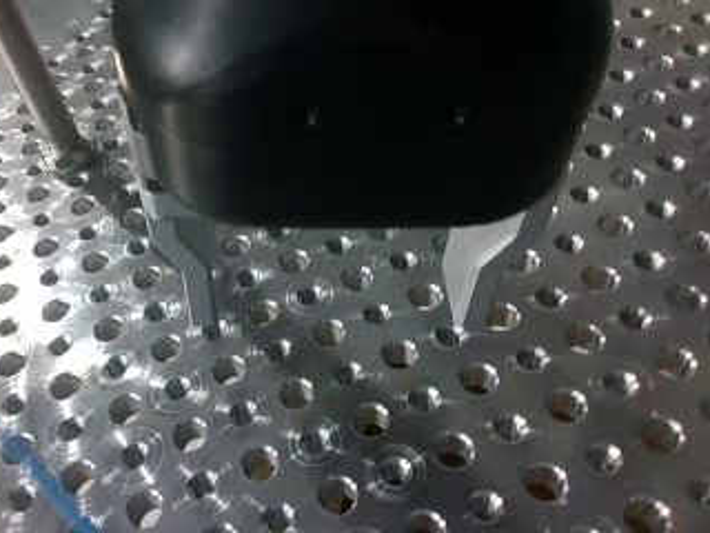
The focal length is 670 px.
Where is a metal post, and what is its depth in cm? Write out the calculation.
Position in the image: (16, 56)
Endpoints: (15, 83), (47, 67)
Size in pixels = √((47 - 15)² + (83 - 67)²) = 36 px
Real size ≈ 1.1 cm
Depth = focal length × real size / size in pixels = 670 × 1.1 / 36 = 20.5 cm
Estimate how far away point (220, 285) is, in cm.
19.7
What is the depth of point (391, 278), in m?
0.188
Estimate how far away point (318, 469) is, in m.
0.156
